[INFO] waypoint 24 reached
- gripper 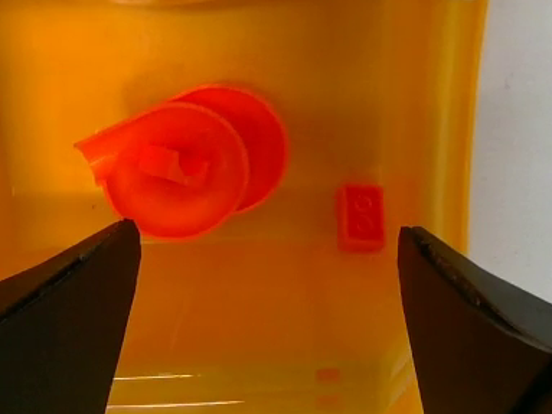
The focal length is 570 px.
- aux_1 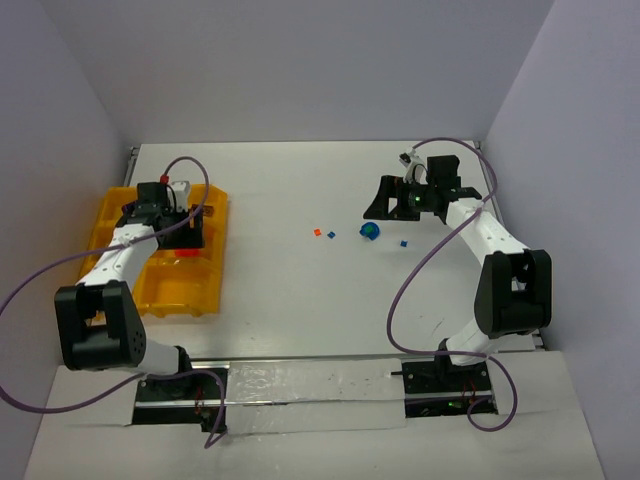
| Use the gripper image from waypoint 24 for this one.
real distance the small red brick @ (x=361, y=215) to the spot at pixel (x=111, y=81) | 10 centimeters |
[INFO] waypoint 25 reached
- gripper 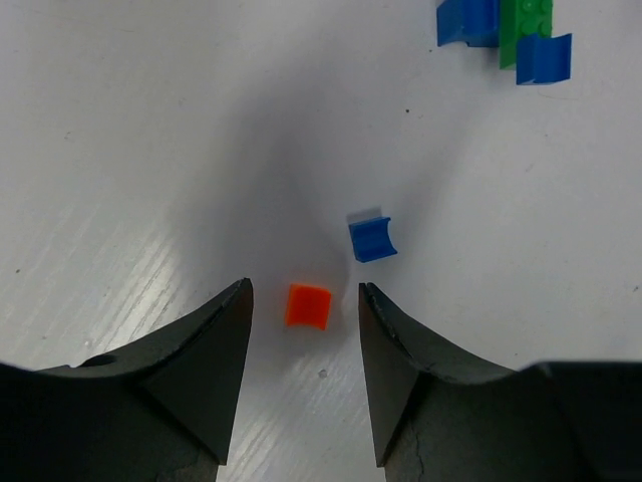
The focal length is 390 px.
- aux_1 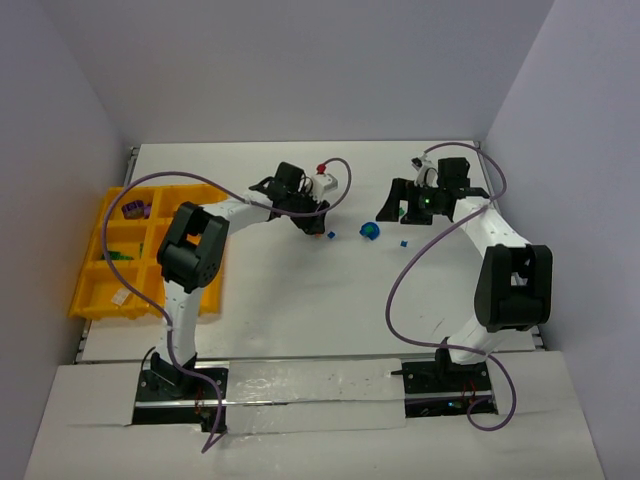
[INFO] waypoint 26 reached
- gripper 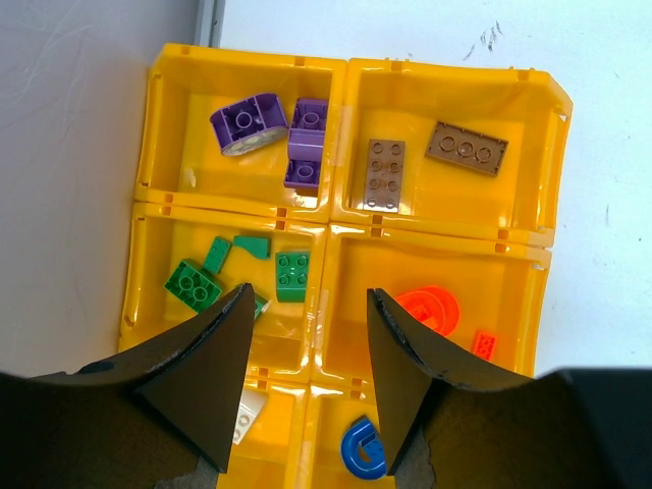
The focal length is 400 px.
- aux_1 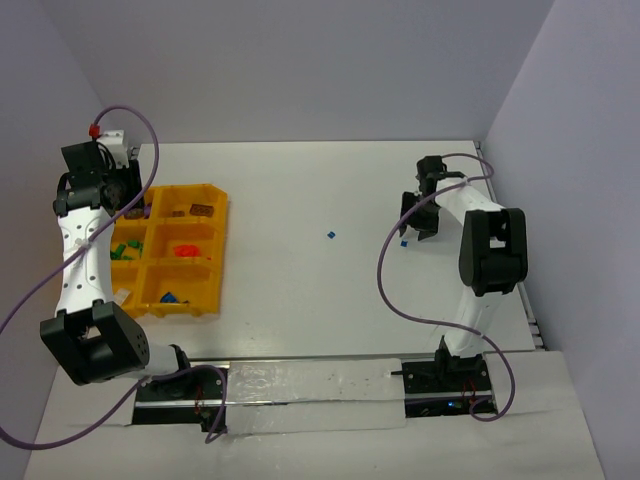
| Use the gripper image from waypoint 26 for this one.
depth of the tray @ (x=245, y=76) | 32 centimeters |
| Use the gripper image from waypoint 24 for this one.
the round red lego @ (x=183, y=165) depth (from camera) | 19 centimeters |
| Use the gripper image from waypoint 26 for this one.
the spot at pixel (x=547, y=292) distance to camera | 35 centimeters |
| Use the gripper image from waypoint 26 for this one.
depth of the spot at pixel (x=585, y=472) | 3 centimeters |
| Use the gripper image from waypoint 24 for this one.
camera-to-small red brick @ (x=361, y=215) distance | 21 centimeters |
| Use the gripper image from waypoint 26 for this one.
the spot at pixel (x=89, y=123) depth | 29 centimeters |
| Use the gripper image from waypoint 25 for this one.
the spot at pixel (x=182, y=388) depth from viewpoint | 8 centimeters |
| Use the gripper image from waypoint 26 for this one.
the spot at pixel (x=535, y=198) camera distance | 31 centimeters |
